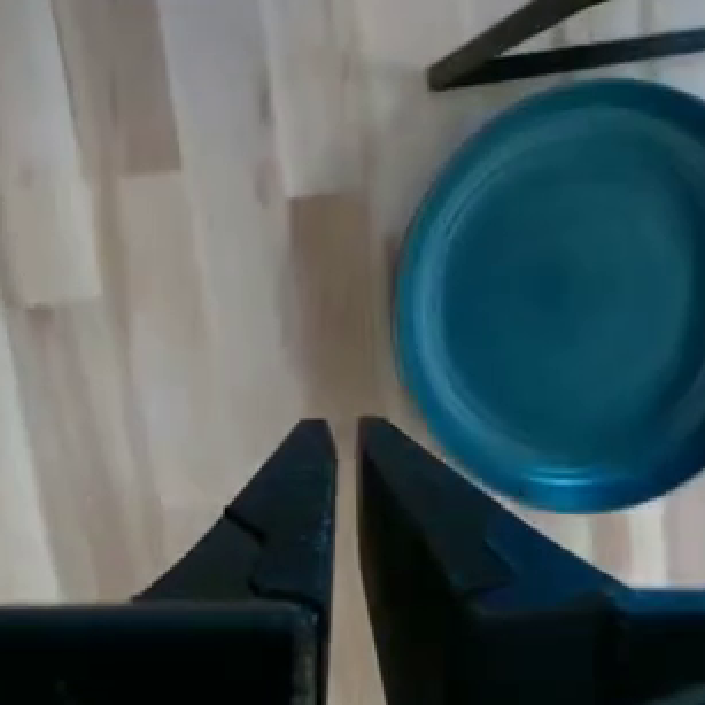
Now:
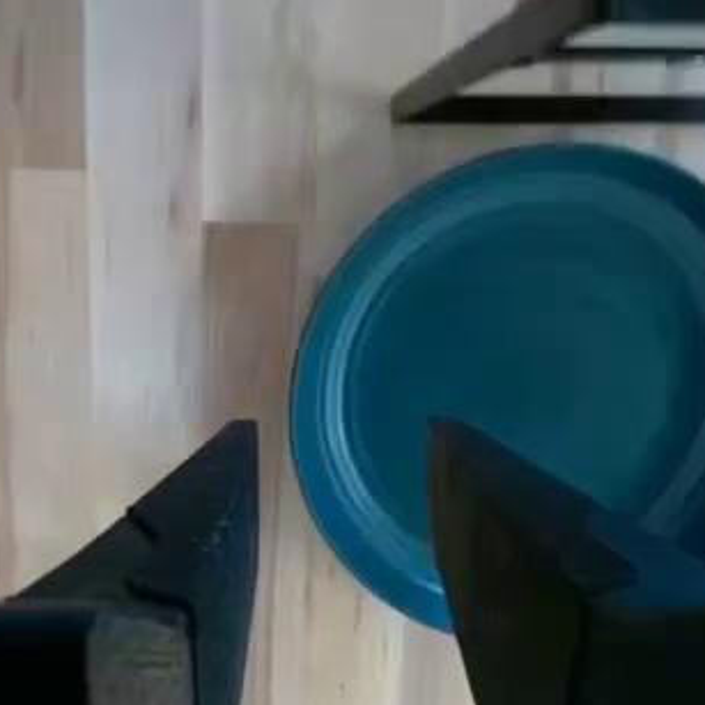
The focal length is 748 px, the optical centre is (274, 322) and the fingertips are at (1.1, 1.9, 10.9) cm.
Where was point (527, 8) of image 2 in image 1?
out of view
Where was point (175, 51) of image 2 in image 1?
[244, 56]
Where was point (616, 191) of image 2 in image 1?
[626, 119]
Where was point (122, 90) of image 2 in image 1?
[205, 96]
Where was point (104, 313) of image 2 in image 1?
[213, 292]
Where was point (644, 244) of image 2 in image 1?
[653, 161]
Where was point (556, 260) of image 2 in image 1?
[585, 185]
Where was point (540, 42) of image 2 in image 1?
out of view
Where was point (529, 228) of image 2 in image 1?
[560, 160]
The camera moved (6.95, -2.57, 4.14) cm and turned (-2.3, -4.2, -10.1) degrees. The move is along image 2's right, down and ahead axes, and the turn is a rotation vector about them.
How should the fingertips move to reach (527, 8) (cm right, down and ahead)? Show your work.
In image 1: out of view, so can't triangulate
Estimated depth ≈ 14.2 cm
Right of the camera = (x - centre x) * depth / focal length = (527 - 274) * 14.2 / 748 = 4.8 cm
Down from the camera = (y - centre y) * depth / focal length = (8 - 322) * 14.2 / 748 = -6.0 cm
From the fingertips = (right, down, depth) - fingertips = (4.8, -6.0, 14.2) - (1.1, 1.9, 10.9) = (3.7, -7.9, 3.3) cm
If I closed now, would that point be between the fingertips? no
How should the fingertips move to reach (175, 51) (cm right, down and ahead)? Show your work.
In image 1: (244, 56)
Lens distortion: small
Corrected for the turn = (244, 56) rotated by (2.3, 4.2, 10.1) degrees = (349, 25)
Parallax in x = 349 - 175 = 174 px
Pixels from centre = 349 - 274 = 75 px
Depth = (focal length * move right - pixels from centre * move ahead) / parallax = (748 * 6.95 - 75 * 4.14) / 174 = (5198.6 - 310.5) / 174 = 4888.1 / 174 = 28.1 cm
Right of the camera = (x - centre x) * depth / focal length = (175 - 274) * 28.1 / 748 = -3.7 cm
Down from the camera = (y - centre y) * depth / focal length = (51 - 322) * 28.1 / 748 = -10.2 cm
From the fingertips = (right, down, depth) - fingertips = (-3.7, -10.2, 28.1) - (1.1, 1.9, 10.9) = (-4.8, -12.1, 17.2) cm
If I closed now, would that point be between the fingertips? no
